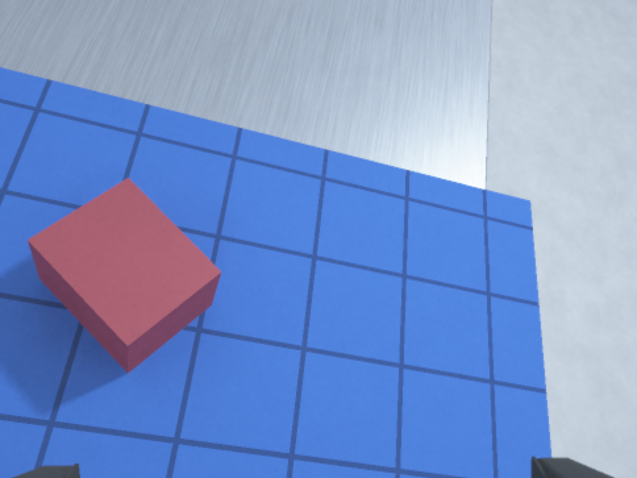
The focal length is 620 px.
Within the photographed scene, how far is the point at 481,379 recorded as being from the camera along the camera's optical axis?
29.8 centimetres

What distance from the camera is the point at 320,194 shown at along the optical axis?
32.5cm

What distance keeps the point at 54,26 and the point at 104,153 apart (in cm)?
8.4

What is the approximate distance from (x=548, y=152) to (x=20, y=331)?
1363mm

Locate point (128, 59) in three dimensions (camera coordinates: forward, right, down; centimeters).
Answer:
(33.5, -10.1, -9.5)

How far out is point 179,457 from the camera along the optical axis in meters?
0.248

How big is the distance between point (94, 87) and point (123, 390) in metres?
0.158

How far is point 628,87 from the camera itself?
1621 millimetres

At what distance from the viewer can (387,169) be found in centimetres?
34.4

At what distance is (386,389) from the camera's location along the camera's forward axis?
0.930ft

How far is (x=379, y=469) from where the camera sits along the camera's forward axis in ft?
0.871

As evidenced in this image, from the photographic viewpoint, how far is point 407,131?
364 mm

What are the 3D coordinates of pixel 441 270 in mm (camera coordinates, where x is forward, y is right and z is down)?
(322, 65, 17)

